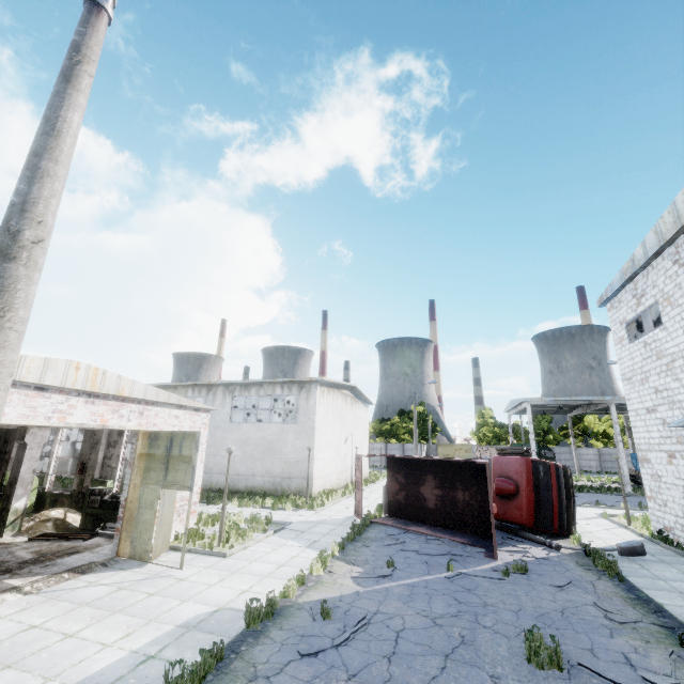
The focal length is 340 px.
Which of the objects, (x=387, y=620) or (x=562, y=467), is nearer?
(x=387, y=620)

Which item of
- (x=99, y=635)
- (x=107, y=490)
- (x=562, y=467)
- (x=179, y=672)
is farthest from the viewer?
(x=562, y=467)

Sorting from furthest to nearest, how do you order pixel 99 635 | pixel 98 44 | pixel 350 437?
1. pixel 350 437
2. pixel 99 635
3. pixel 98 44

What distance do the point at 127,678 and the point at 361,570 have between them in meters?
6.49

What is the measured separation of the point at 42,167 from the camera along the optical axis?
3.29 metres

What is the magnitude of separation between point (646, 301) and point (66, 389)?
70.5 feet

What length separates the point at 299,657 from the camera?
20.1 ft

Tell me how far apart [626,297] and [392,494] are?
1469 centimetres

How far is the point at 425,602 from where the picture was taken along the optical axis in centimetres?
839

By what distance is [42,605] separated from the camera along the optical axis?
780 cm

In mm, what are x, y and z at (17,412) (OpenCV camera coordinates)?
(-8121, 1753, 8562)

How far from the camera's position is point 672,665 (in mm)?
6152

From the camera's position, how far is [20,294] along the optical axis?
118 inches

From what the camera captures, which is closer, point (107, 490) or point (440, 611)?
point (440, 611)

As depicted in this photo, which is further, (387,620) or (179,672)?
(387,620)

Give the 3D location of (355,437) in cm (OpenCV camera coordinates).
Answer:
(130, 933, 3338)

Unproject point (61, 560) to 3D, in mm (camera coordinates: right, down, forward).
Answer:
(-8498, 6620, 10359)

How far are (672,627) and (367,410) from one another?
3173 centimetres

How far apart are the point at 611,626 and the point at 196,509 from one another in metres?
13.7

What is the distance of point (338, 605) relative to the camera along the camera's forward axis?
812 centimetres

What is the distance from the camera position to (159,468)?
11055mm

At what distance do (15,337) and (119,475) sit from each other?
52.5 feet

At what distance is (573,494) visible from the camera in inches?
607
